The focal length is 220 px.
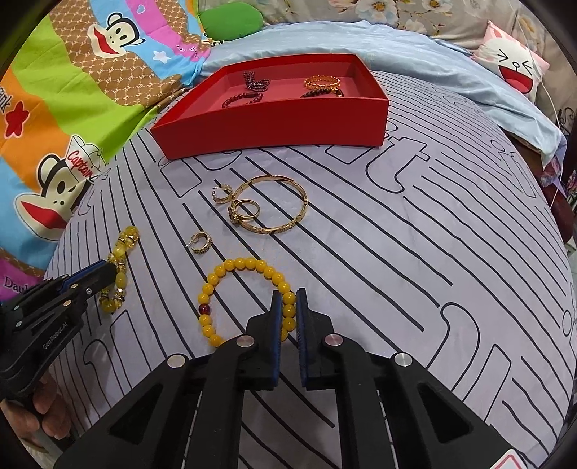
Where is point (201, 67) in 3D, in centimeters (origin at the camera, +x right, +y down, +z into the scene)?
(-24.3, -48.6, 44.1)

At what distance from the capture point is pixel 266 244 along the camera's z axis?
15.2cm

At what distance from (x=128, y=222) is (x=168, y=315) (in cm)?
12.4

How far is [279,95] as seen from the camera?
0.28 metres

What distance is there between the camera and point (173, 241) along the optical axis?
16.6cm

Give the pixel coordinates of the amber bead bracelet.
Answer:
(245, 299)

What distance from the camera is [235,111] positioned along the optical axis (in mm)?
169

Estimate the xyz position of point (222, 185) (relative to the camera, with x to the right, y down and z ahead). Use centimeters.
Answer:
(-6.0, -5.1, 19.0)

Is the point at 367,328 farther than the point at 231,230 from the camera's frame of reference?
No

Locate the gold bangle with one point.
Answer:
(273, 203)

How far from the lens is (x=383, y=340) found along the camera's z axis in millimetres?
108

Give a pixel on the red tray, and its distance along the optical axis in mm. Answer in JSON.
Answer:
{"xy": [273, 122], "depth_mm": 178}

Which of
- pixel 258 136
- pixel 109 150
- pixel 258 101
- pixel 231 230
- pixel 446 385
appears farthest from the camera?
pixel 109 150

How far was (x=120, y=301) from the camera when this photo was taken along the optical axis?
0.14 m

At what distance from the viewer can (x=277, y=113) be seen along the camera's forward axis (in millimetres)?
169

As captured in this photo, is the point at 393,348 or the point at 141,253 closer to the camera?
the point at 393,348

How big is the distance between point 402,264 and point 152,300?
0.18 metres

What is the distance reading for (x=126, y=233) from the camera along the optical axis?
16.8 centimetres

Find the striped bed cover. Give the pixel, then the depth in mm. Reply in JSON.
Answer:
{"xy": [396, 252], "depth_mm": 135}

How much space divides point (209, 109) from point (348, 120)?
0.24m

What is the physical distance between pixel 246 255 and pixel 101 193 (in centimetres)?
26.8
